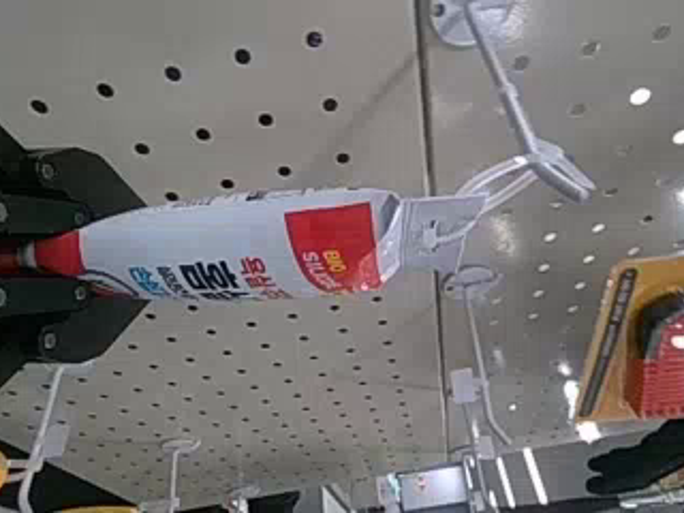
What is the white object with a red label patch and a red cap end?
A tube of a silicone product
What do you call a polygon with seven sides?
A heptagon
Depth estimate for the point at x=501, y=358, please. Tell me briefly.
The camera is 389 millimeters from the point at x=501, y=358.
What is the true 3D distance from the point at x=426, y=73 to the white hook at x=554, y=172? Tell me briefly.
It's about 95 millimeters.
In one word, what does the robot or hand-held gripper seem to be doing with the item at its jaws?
Grasping
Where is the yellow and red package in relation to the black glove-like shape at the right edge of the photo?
The yellow and red package is above the black glove-like shape.
